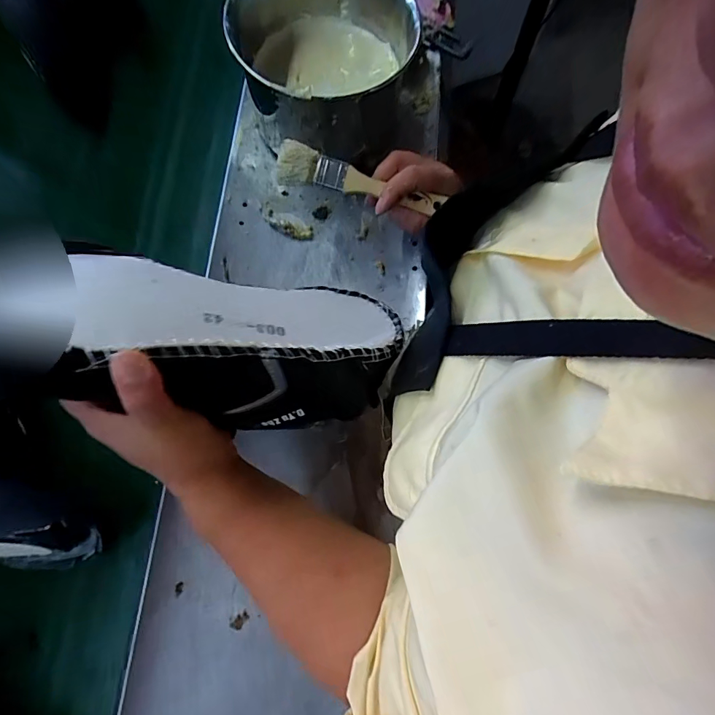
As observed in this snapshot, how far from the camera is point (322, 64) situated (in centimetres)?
45.0

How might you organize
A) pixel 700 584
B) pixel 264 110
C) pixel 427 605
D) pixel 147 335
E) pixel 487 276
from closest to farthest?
pixel 700 584 < pixel 427 605 < pixel 147 335 < pixel 487 276 < pixel 264 110

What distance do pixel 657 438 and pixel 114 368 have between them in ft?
0.763

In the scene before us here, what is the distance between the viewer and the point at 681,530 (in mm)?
124

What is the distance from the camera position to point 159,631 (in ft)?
1.163

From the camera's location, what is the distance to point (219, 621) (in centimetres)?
36.1

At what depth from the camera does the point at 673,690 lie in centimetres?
10.5

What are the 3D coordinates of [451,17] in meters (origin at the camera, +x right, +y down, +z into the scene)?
(0.112, -0.407, 0.504)

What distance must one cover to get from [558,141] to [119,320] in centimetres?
141.9

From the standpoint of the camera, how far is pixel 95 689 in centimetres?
42.1

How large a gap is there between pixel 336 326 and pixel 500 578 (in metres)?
0.180

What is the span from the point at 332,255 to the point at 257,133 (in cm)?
16.9

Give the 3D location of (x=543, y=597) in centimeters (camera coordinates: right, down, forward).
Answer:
(6.0, 7.7, 13.5)

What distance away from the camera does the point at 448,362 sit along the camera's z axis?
0.823 ft

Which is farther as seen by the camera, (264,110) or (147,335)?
(264,110)

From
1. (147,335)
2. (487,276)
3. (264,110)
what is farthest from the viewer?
(264,110)

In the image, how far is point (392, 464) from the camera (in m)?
0.249

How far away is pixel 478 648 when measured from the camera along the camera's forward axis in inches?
5.73

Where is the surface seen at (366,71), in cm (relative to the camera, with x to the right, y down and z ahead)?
(1.0, -30.3, 44.6)

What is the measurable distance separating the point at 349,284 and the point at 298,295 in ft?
0.530

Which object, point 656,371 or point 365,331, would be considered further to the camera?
point 365,331

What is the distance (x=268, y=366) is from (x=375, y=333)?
76 mm
